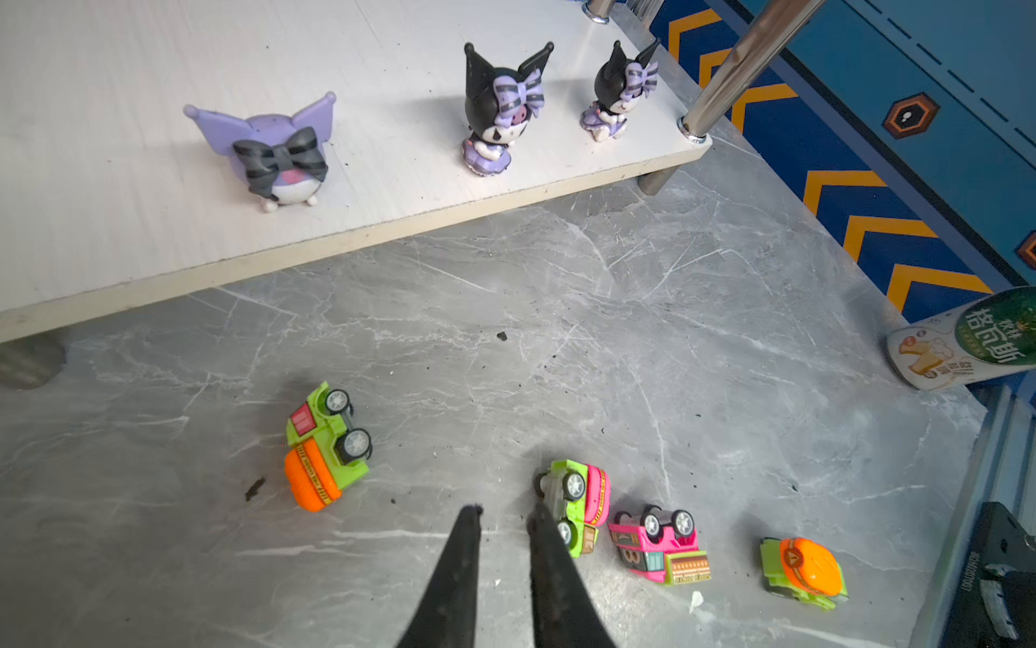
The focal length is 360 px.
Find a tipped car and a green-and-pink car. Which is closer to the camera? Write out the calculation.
Tipped car: at (328, 446), depth ≈ 17.3 cm
Green-and-pink car: at (578, 500), depth ≈ 19.7 cm
Comparison: 17.3 < 19.7
Answer: tipped car
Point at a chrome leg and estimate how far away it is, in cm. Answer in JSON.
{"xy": [745, 61], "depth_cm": 28.0}
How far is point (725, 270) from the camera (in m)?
0.371
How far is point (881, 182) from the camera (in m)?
0.484
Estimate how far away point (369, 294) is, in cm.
23.8
